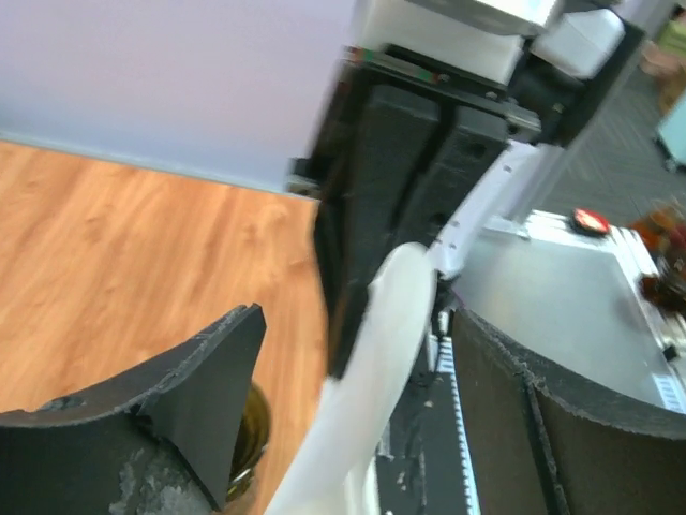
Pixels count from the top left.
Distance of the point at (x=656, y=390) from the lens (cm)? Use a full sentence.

The picture puts the point at (x=656, y=390) at a depth of 71.2 centimetres.

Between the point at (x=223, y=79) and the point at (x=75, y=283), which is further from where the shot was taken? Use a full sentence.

Between the point at (x=75, y=283) and the point at (x=223, y=79), the one lying at greater depth is the point at (x=223, y=79).

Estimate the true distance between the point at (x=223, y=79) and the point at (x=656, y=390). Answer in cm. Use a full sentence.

Measured in 3D, the distance from the point at (x=223, y=79) to the point at (x=656, y=390) is 85.7 centimetres.

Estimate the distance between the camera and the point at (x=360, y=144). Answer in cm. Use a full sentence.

The point at (x=360, y=144) has a depth from the camera of 16.4 centimetres.

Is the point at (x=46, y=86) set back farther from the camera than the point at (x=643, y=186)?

No.

